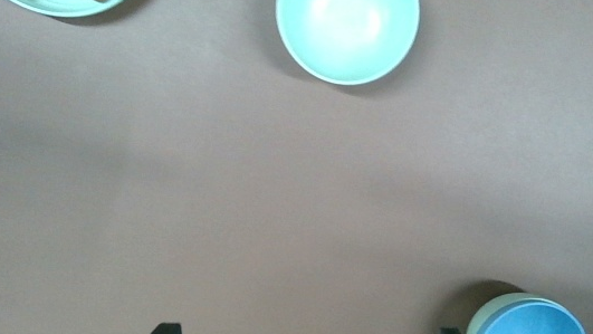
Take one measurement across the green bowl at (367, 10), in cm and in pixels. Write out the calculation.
Real span ~ 13.8 cm
Opposite edges: (276, 10), (419, 10)
Apparent span = 419 - 276 = 143 px
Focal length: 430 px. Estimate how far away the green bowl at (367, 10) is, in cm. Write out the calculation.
Depth = focal length * real span / apparent span = 430 * 13.8 / 143 = 41.5 cm
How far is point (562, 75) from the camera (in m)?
0.49
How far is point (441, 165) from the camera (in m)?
0.50
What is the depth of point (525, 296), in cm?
49.2
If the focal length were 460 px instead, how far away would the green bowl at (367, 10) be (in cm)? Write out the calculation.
Depth = focal length * real span / apparent span = 460 * 13.8 / 143 = 44.4 cm
